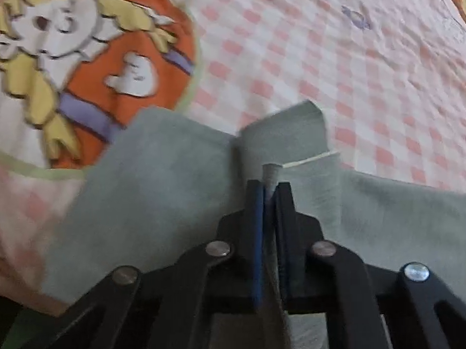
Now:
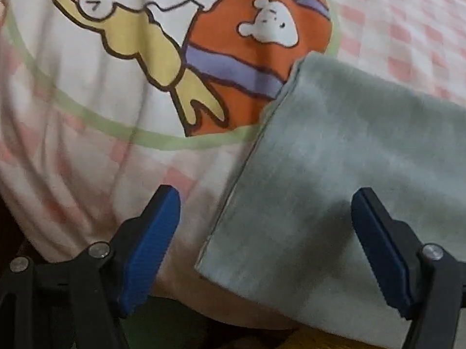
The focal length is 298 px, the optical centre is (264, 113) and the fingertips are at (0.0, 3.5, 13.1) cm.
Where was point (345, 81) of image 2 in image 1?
[178, 133]
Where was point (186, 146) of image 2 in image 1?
[44, 176]
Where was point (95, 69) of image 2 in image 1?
out of view
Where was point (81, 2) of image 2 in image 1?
out of view
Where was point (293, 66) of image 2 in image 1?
[134, 117]
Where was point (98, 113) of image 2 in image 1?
out of view
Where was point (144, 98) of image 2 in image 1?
[22, 133]
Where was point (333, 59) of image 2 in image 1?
[170, 113]
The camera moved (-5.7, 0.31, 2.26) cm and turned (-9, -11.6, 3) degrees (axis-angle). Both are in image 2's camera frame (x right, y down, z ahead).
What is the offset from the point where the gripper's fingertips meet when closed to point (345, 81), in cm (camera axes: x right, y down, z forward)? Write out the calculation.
In image 1: (178, 133)
Lens distortion: small
With the camera's turn undone = (178, 133) rotated by (9, 11.6, -3) degrees = (241, 89)
Disparity in x = 241 - 345 = -104 px
Pixels from centre = 241 - 264 = -23 px
Depth = (focal length · move right - pixels from centre · move ahead) / disparity = (298 · (-5.7) - (-23) · 2.26) / (-104) = (-1698.6 - (-51.98)) / (-104) = -1646.62 / (-104) = 15.8 cm
Right of the camera ≈ 4.5 cm
Down from the camera ≈ -1.7 cm
From the fingertips = (right, down, depth) - fingertips = (4.5, -1.7, 15.8) - (0.0, 3.5, 13.1) = (4.5, -5.2, 2.7) cm
Is that point where the fingertips would close? no
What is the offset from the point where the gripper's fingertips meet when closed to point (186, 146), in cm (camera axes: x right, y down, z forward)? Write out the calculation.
In image 1: (44, 176)
Lens distortion: too large to triangulate
Estimated depth ≈ 13.9 cm
Right of the camera = (x - centre x) · depth / focal length = (186 - 264) · 13.9 / 298 = -3.6 cm
Down from the camera = (y - centre y) · depth / focal length = (146 - 113) · 13.9 / 298 = 1.5 cm
From the fingertips = (right, down, depth) - fingertips = (-3.6, 1.5, 13.9) - (0.0, 3.5, 13.1) = (-3.6, -2.0, 0.8) cm
Is that point where the fingertips would close? maybe
